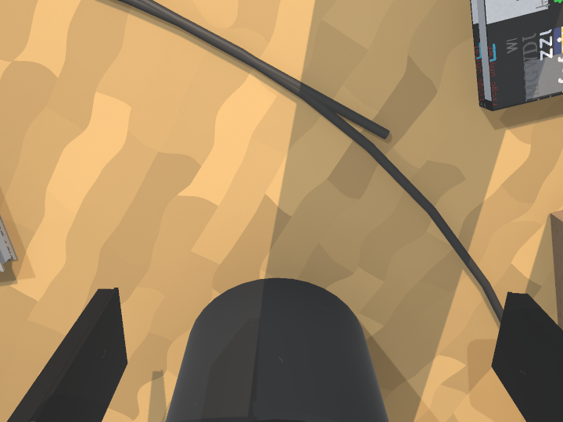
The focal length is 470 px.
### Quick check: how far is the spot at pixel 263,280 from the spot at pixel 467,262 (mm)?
90

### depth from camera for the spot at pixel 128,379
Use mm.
231

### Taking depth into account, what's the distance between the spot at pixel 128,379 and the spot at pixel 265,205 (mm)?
114

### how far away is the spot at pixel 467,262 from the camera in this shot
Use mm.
205

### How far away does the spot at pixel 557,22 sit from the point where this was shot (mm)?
161

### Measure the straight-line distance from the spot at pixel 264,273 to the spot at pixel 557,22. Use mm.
146

